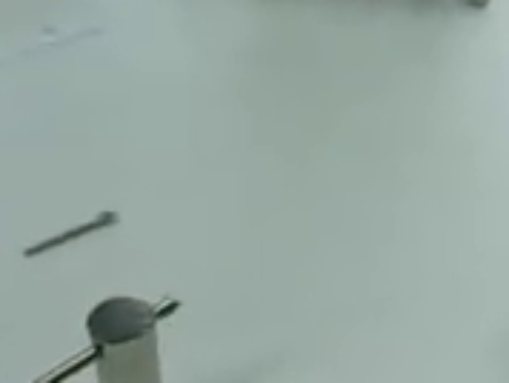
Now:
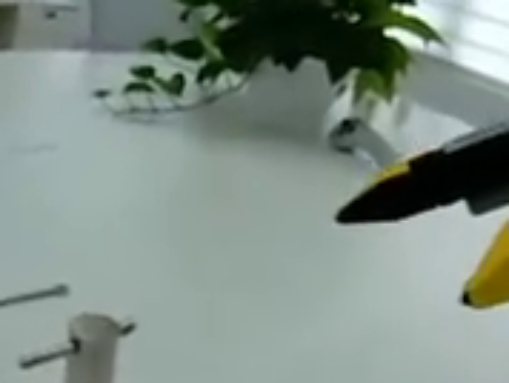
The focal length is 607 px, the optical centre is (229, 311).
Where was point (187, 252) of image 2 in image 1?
[256, 142]
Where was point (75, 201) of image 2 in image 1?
[122, 97]
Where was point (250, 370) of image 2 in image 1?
[341, 296]
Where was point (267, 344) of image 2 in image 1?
[360, 256]
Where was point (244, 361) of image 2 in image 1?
[334, 285]
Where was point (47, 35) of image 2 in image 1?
out of view
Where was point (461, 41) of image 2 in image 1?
out of view
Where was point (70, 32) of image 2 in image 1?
out of view
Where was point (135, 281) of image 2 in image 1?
[196, 191]
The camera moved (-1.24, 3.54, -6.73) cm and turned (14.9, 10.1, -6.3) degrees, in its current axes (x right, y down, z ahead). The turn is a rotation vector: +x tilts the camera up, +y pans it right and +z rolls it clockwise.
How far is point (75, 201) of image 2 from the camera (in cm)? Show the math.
Same point in image 1: (122, 97)
Lens distortion: too large to triangulate
Depth by eye ≈ 49.5 cm
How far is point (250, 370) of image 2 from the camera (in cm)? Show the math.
Same point in image 1: (341, 296)
Lens distortion: small
With the camera's turn undone = (341, 296) rotated by (-14.9, -10.1, 6.3) degrees = (226, 462)
Parallax in y = 462 − 370 = 92 px
Pixels from centre = 462 − 311 = 151 px
Depth = (focal length × move down − pixels from centre × move ahead) ÷ parallax = (607 × 3.54 − 151 × (-6.73)) ÷ 92 = (2148.78 − (-1016.23)) ÷ 92 = 3165.01 ÷ 92 = 34.4 cm
